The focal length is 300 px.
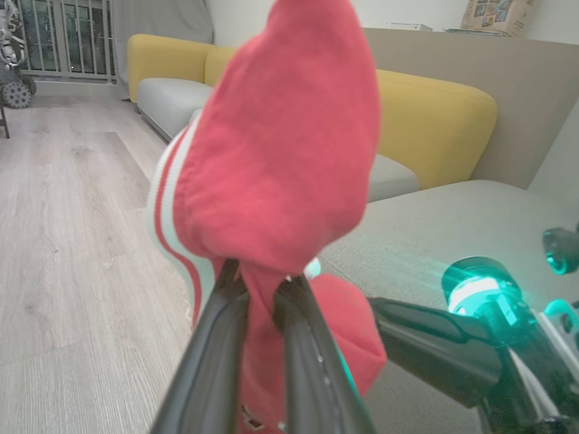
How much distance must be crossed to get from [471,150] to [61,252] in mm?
1557

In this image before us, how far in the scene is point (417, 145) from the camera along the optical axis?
1251mm

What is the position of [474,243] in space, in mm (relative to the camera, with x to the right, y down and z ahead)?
(399, 58, 660)

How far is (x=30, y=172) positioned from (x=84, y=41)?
2.496 meters

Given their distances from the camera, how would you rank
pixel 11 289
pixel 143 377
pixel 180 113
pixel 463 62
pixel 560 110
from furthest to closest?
pixel 180 113
pixel 463 62
pixel 560 110
pixel 11 289
pixel 143 377

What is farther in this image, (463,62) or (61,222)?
(463,62)

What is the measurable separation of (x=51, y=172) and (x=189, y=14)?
2.588 meters

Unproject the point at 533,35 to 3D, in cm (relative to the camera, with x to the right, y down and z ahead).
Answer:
(108.2, -80.2, 129.3)

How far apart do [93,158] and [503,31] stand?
84.25 inches

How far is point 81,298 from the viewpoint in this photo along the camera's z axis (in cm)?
77.3

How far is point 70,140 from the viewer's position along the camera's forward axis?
1771 mm

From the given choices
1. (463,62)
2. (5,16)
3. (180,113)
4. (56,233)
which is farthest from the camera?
(5,16)

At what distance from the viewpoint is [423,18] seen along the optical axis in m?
1.721

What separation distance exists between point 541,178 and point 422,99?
64.0cm

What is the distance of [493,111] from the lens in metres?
1.183

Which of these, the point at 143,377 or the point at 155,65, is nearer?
the point at 143,377

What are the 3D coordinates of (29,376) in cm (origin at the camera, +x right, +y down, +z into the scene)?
(-54.7, 33.9, 57.4)

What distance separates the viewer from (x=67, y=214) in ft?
3.571

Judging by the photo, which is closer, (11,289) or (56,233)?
(11,289)

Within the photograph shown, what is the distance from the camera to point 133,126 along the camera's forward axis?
2253mm

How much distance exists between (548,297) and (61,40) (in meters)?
4.132

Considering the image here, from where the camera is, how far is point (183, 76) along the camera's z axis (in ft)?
8.541

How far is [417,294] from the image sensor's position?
48.7 centimetres
